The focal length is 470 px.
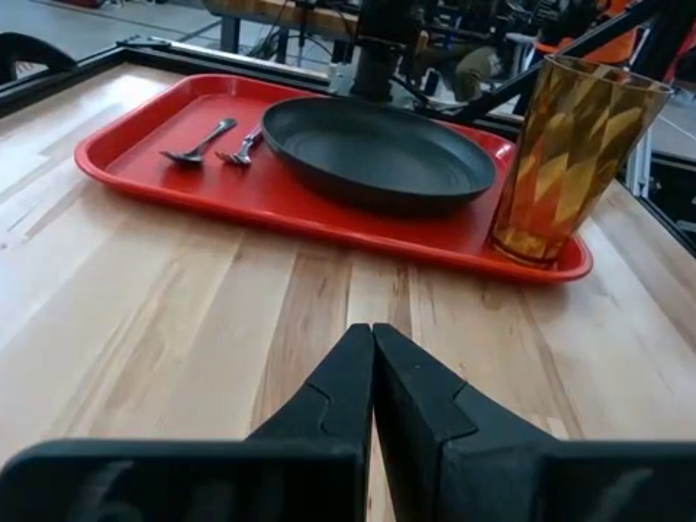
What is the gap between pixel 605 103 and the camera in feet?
1.083

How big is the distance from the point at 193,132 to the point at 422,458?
1.659ft

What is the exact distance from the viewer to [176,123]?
0.518m

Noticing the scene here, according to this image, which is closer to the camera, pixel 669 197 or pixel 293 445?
pixel 293 445

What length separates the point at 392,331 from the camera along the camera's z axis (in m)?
0.100

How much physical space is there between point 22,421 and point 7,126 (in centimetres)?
35.6

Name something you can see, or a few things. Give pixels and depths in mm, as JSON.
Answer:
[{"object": "grey spoon", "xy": [195, 155], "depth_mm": 453}]

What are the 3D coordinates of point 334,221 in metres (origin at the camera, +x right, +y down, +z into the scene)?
(-0.012, -0.035, 0.410)

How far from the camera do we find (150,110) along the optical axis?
49.2 cm

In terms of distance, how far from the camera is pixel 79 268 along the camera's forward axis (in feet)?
0.983

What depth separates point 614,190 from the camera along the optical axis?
62.6 centimetres

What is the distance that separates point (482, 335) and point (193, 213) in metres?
0.242

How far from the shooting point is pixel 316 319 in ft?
1.009

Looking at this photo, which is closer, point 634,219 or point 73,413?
point 73,413

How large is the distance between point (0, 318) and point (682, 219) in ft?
2.788

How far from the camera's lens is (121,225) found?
0.347m

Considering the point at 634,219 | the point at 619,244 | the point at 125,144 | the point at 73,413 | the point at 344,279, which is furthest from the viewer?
the point at 634,219

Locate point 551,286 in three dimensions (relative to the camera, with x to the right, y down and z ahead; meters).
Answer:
(0.171, 0.021, 0.400)
